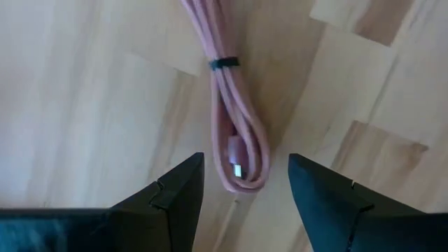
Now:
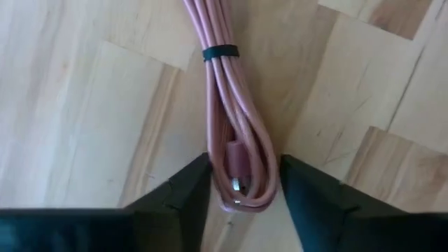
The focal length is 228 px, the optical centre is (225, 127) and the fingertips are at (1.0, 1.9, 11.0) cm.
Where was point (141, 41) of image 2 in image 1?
[159, 51]
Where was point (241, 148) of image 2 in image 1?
[241, 141]
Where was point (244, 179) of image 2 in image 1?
[244, 166]
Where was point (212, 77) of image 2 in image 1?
[216, 85]
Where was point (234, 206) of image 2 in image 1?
[236, 188]
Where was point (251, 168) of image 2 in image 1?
[248, 159]
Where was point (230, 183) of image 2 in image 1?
[232, 169]
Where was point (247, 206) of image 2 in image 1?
[246, 188]
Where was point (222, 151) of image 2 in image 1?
[224, 145]
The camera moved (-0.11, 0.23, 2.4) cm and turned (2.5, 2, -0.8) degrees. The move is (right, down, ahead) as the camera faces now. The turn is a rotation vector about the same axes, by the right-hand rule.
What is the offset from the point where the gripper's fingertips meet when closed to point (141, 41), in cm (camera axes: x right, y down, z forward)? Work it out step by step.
In image 1: (159, 51)
Lens distortion: small
Corrected for the turn = (159, 51) rotated by (-2.5, -2, 0.8) degrees = (152, 60)
Parallax in y = 60 - 41 = 19 px
Pixels from centre = 60 - 127 = -67 px
Depth = (focal length * move down - pixels from centre * move ahead) / parallax = (228 * 0.23 - (-67) * 2.4) / 19 = (52.44 - (-160.8)) / 19 = 213.24 / 19 = 11.2 cm
Right of the camera = (x - centre x) * depth / focal length = (141 - 225) * 11.2 / 228 = -4.1 cm
Down from the camera = (y - centre y) * depth / focal length = (41 - 127) * 11.2 / 228 = -4.2 cm
Offset = (right, down, depth) - fingertips = (-4.1, -4.2, 11.2) - (1.0, 1.9, 11.0) = (-5.1, -6.1, 0.2) cm
Between the fingers? no
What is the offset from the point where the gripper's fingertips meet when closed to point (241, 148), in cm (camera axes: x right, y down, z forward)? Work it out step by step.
In image 1: (241, 141)
Lens distortion: small
Corrected for the turn = (241, 141) rotated by (-2.5, -2, 0.8) degrees = (233, 151)
Parallax in x = 233 - 241 = -8 px, too small to triangulate
Depth by eye ~ 9.4 cm
Right of the camera = (x - centre x) * depth / focal length = (241 - 225) * 9.4 / 228 = 0.7 cm
Down from the camera = (y - centre y) * depth / focal length = (148 - 127) * 9.4 / 228 = 0.9 cm
Offset = (right, down, depth) - fingertips = (0.7, 0.9, 9.4) - (1.0, 1.9, 11.0) = (-0.3, -1.0, -1.6) cm
Between the fingers? maybe
